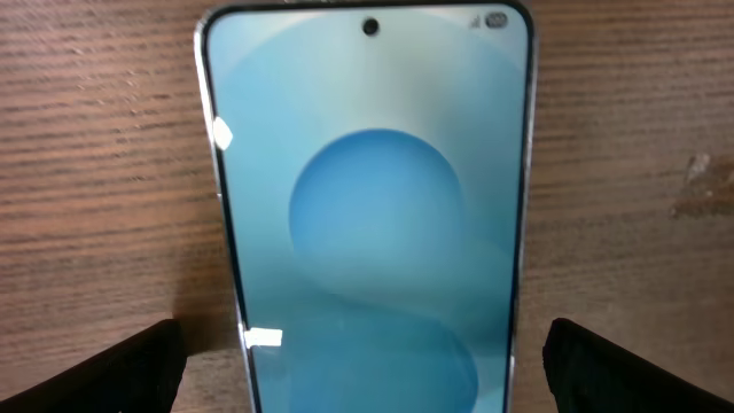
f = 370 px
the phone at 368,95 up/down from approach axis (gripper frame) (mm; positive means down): -59
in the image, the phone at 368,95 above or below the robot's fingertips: above
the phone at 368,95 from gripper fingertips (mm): 60
